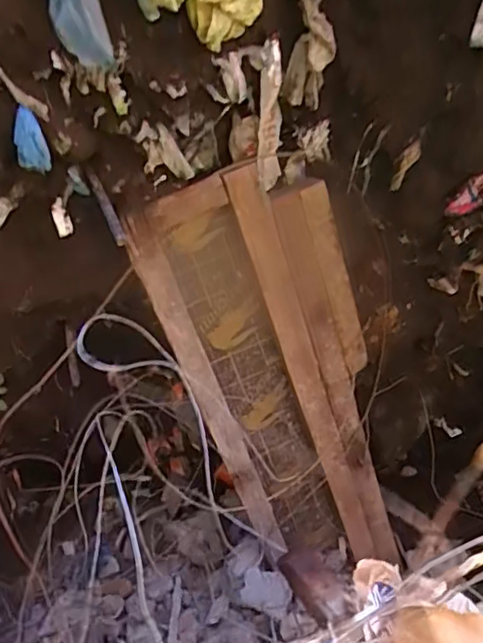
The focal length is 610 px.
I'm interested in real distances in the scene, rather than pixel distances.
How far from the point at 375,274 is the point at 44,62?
55.9 cm

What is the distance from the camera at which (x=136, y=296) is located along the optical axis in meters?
0.889

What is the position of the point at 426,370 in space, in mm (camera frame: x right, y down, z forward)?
(359, 96, 1157)

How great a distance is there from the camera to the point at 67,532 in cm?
118.4

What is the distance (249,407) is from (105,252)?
33.7 centimetres

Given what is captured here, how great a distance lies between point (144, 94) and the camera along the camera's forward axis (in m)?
0.762

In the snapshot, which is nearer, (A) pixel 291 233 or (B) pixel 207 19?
(B) pixel 207 19

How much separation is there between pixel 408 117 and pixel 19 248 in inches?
22.69

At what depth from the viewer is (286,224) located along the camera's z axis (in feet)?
2.971

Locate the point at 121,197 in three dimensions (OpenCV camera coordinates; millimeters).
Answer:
(-162, -164, 857)

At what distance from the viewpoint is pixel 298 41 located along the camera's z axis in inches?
30.89

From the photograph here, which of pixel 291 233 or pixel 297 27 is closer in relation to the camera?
pixel 297 27

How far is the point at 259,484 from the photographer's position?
106.4cm

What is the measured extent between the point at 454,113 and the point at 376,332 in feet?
1.272

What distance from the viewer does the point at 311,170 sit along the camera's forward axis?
0.928m

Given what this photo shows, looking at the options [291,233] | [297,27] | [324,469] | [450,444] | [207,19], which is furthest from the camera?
[450,444]

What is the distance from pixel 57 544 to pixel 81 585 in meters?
0.122

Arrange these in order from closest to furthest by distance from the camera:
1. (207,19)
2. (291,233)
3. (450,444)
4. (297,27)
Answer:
1. (207,19)
2. (297,27)
3. (291,233)
4. (450,444)

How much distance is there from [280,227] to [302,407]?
1.003 ft

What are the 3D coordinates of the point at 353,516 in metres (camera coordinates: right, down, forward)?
(0.211, 0.367, 1.098)

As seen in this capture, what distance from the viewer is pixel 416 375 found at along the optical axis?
1.154 m

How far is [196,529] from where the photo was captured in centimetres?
120.2

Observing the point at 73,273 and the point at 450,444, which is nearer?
the point at 73,273
